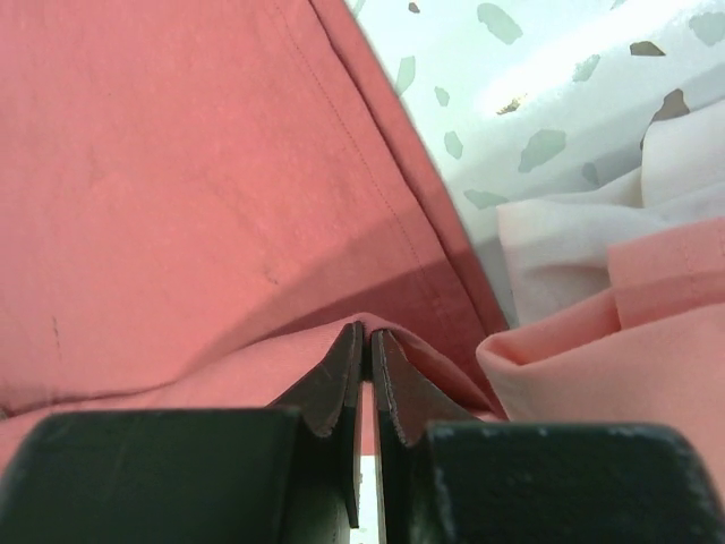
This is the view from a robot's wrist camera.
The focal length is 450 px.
real distance the spot at pixel (216, 203) to the spot at pixel (74, 179) (cm)	13
the spot at pixel (315, 65) z distance from camera (cm)	20
measured depth of the spot at pixel (216, 203) (cm)	26
depth of the spot at pixel (639, 30) (cm)	15
depth gap the spot at pixel (404, 289) vs the spot at pixel (650, 314) (cm)	12
the spot at pixel (74, 179) z distance from camera (cm)	31
